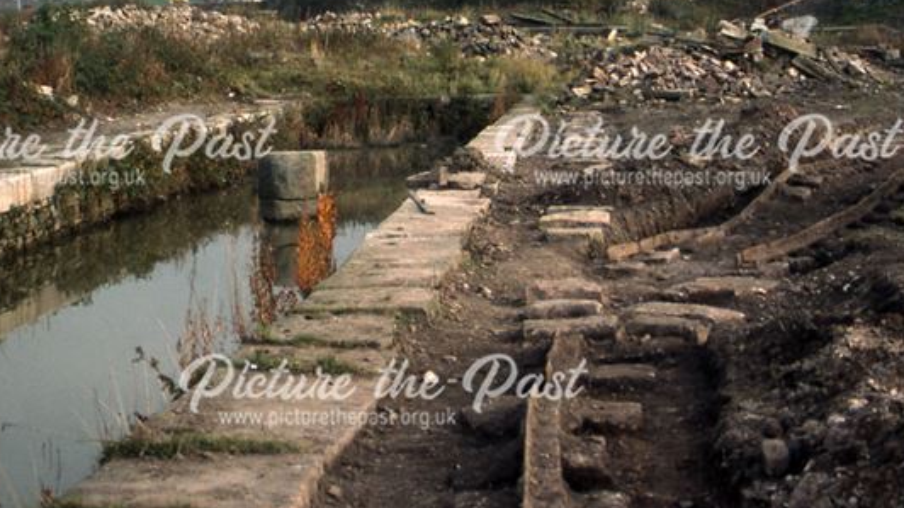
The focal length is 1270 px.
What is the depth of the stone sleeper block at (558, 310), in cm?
661.3
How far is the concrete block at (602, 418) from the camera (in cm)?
498.4
